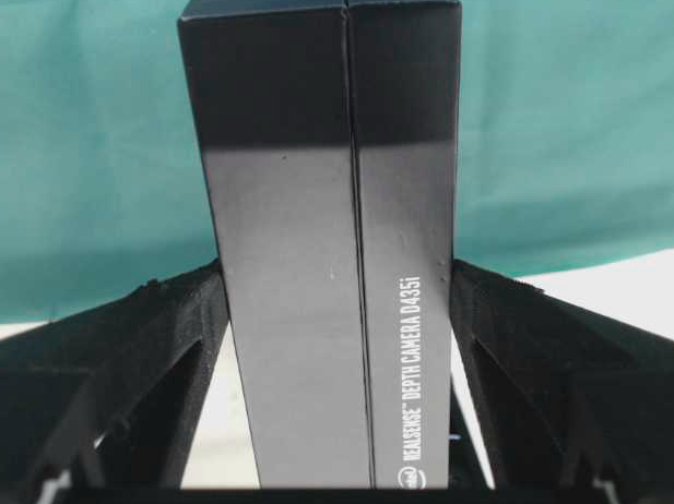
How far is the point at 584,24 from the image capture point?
1.561 ft

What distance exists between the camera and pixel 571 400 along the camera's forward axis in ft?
0.296

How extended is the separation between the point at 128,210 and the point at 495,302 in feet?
1.377

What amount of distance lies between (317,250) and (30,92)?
371 mm

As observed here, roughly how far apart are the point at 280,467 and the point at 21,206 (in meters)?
0.384

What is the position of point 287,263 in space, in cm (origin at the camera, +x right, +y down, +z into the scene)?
(-1.1, 0.3, 15.2)

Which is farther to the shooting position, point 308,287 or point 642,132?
point 642,132

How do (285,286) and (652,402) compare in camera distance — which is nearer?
(652,402)

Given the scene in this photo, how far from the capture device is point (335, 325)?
16.0 cm

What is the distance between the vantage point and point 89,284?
532 mm

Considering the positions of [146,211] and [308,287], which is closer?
[308,287]

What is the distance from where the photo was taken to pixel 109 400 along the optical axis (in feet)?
0.331

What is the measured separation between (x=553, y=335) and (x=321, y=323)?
6.5 centimetres

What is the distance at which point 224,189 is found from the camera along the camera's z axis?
142mm

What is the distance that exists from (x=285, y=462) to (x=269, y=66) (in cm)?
10.3

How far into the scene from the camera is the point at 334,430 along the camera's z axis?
0.175 metres

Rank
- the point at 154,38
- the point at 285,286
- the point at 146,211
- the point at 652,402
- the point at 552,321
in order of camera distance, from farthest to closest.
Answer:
1. the point at 146,211
2. the point at 154,38
3. the point at 285,286
4. the point at 552,321
5. the point at 652,402

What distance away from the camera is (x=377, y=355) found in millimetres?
165

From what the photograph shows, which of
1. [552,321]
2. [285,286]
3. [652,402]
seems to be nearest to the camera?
[652,402]

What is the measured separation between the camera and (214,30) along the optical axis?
0.123 meters

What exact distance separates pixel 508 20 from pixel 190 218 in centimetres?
26.2

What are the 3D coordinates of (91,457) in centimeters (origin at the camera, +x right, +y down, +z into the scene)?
(-3.4, 2.8, 9.5)

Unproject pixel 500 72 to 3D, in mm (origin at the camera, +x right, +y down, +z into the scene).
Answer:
(113, -124, 479)
